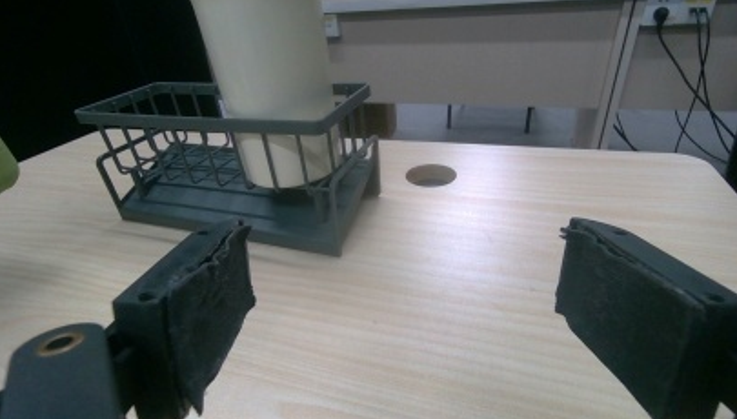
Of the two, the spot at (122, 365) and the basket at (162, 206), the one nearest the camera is the spot at (122, 365).
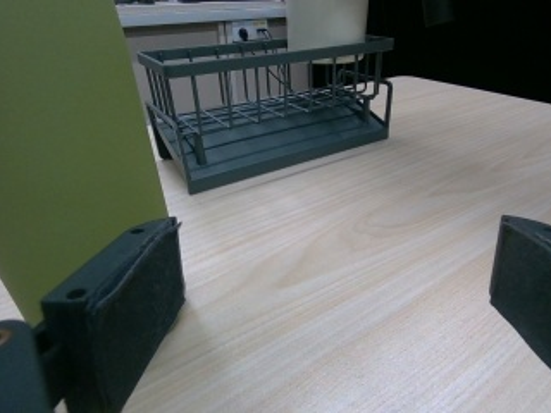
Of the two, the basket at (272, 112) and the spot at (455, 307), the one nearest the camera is the spot at (455, 307).
